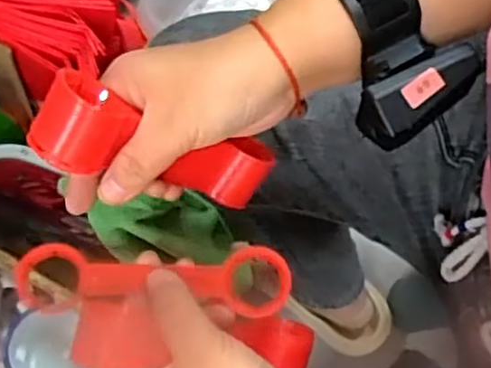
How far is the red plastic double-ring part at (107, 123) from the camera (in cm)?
37.7
